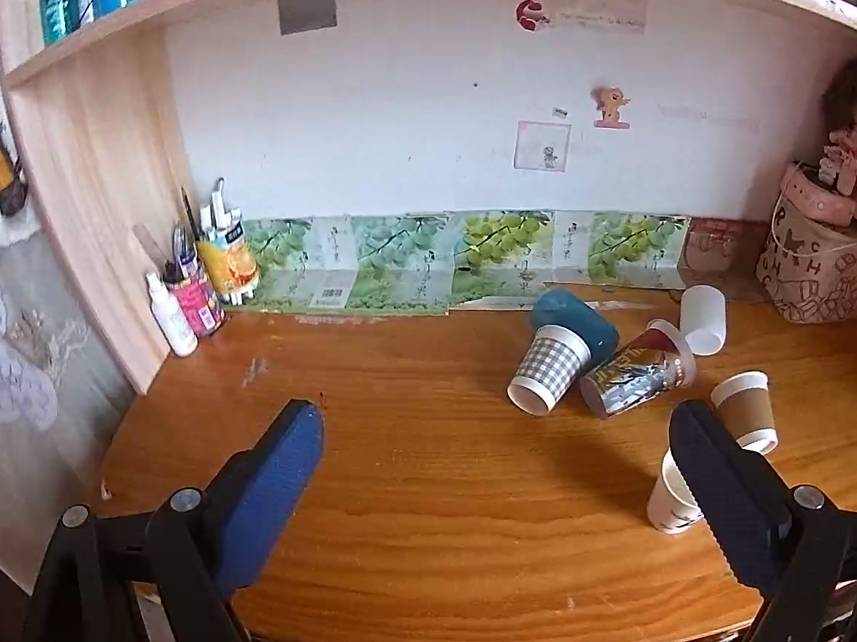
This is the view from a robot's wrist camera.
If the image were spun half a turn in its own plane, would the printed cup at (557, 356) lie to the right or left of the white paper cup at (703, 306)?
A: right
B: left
A: right
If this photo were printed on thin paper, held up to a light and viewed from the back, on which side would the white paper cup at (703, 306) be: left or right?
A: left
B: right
A: left
